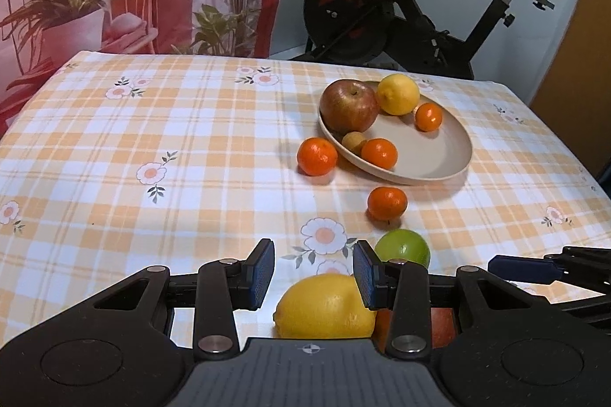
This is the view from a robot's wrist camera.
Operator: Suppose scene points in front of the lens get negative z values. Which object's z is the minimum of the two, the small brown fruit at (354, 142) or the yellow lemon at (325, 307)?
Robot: the small brown fruit
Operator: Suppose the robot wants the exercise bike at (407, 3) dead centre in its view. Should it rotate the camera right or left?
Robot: right
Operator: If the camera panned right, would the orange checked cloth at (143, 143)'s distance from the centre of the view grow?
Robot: yes
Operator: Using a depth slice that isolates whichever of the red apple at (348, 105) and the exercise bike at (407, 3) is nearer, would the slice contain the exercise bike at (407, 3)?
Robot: no
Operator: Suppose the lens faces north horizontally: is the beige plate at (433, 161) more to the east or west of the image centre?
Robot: east
